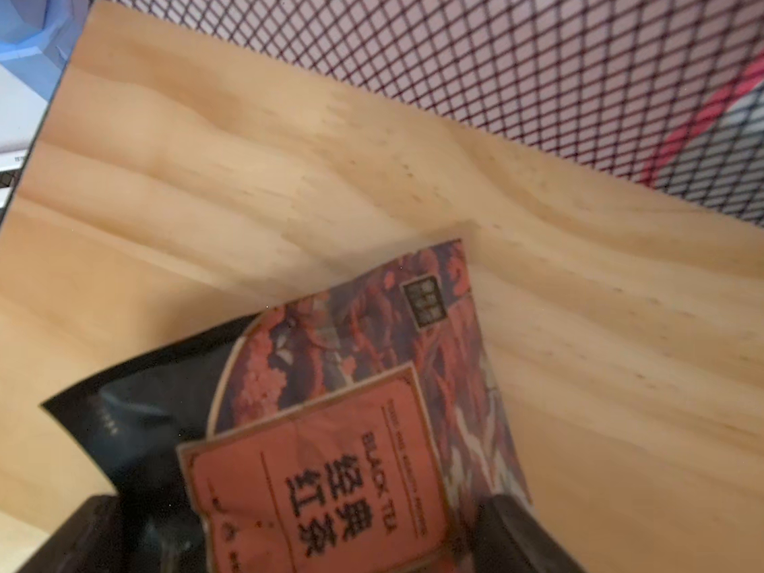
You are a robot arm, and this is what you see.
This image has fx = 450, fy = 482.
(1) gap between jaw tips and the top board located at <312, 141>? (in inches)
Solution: 3.2 inches
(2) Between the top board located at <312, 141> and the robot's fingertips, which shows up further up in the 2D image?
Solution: the top board located at <312, 141>
